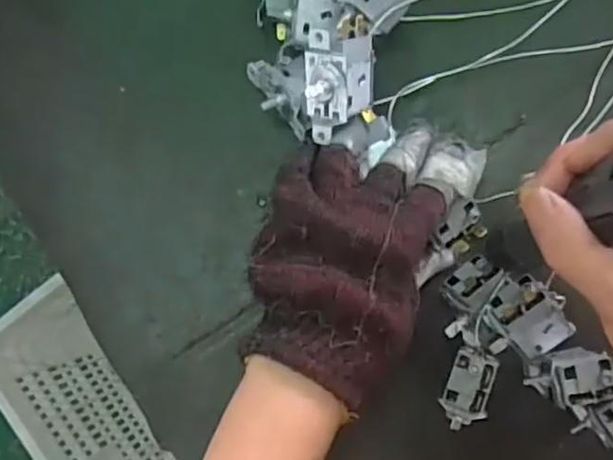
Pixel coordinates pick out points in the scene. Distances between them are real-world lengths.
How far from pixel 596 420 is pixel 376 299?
145mm

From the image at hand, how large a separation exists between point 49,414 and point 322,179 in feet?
2.535

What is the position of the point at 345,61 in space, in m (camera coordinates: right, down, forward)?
(0.021, -0.092, 0.352)

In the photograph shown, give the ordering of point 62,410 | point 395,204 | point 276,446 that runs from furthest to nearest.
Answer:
point 62,410
point 395,204
point 276,446

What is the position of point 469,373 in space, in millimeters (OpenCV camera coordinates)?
(92, 81, 358)

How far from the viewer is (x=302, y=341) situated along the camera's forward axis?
1.069 feet

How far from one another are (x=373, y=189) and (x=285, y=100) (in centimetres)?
9.8

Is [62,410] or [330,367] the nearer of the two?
[330,367]

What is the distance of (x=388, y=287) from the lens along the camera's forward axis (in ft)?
1.085

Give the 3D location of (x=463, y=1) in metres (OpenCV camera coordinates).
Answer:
(0.099, -0.144, 0.402)

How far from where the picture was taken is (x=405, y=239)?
1.091ft

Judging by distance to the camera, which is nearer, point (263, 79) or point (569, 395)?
point (569, 395)

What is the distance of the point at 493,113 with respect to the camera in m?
0.416

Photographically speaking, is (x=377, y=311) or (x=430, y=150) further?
(x=430, y=150)

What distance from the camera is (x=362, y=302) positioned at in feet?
1.060

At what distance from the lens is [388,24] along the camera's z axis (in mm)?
388

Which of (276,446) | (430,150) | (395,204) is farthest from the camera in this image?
(430,150)

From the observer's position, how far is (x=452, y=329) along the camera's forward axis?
1.268 feet

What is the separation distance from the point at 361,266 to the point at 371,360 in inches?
1.89

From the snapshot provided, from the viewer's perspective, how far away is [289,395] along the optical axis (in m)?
0.314

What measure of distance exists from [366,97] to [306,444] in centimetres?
19.6

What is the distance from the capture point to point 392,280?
0.332 metres
